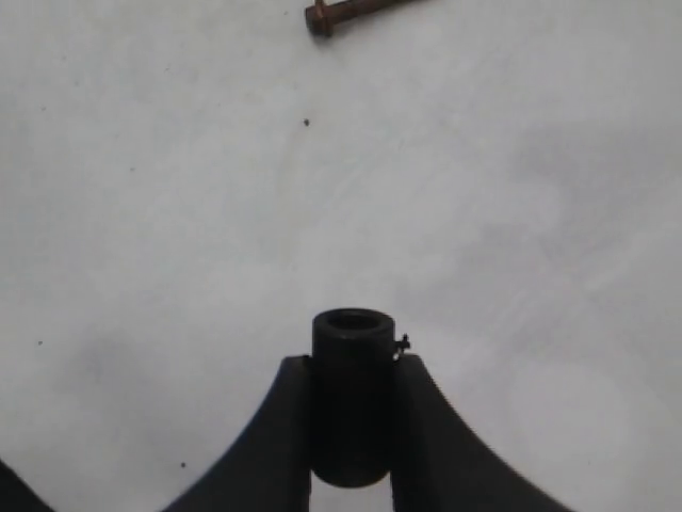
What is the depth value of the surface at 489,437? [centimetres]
Approx. 31.6 centimetres.
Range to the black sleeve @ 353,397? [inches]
Approx. 4.1 inches.
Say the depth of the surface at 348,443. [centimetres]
Approx. 10.6 centimetres.
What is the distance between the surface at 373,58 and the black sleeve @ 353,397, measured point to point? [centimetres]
Approx. 22.2 centimetres.
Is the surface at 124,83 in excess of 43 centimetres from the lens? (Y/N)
N.
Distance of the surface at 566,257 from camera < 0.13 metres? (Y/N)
N.
